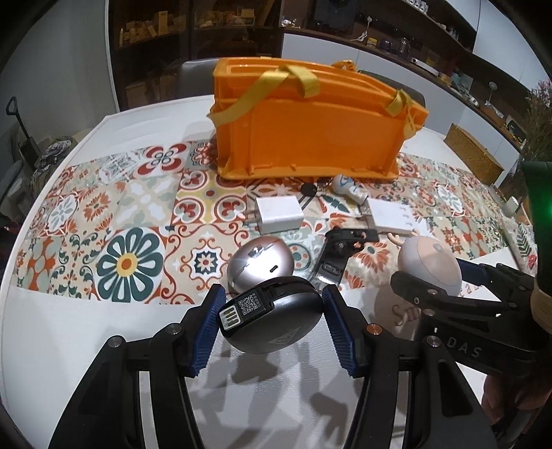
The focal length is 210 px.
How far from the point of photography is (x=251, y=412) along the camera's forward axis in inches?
4.96

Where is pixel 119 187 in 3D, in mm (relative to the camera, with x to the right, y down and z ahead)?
(-237, -74, 259)

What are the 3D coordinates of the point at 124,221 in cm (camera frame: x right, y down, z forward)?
(-19.1, -1.8, 22.3)

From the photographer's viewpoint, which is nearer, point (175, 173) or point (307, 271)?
point (307, 271)

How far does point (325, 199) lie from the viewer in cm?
27.4

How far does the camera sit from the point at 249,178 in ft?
0.87

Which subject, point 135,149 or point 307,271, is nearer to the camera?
point 307,271

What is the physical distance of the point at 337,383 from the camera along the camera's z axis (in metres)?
0.14

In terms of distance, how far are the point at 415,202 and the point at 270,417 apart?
35.9 cm

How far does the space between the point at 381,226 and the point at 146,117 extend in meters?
0.58

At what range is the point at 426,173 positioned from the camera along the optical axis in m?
0.38

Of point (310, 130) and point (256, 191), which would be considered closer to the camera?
point (310, 130)

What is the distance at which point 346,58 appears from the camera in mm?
740

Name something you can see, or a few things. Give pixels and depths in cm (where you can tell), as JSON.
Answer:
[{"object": "silver egg-shaped case", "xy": [259, 264], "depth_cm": 17.5}, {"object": "patterned runner", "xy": [131, 214], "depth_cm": 22.9}, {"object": "small figurine", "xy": [347, 188], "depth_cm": 26.6}, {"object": "white table", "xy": [86, 345]}, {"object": "black key fob", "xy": [309, 189], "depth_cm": 27.7}, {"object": "orange crate", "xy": [311, 138], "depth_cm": 24.5}]

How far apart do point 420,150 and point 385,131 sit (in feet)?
1.14

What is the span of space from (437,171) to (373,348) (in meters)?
0.54

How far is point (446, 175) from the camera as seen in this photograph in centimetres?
39.6

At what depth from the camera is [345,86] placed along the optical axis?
0.18 m
